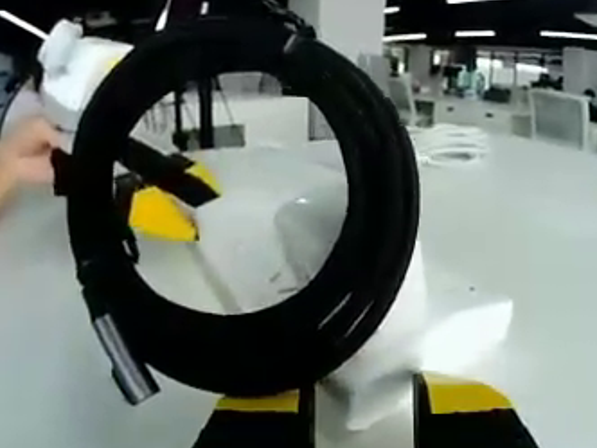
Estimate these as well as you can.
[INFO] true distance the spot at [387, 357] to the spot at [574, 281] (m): 0.173
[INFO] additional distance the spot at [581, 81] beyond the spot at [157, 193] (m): 3.451
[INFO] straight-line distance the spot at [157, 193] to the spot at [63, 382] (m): 0.145
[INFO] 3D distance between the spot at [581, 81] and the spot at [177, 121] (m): 4.851
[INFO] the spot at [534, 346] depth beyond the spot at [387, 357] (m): 0.037
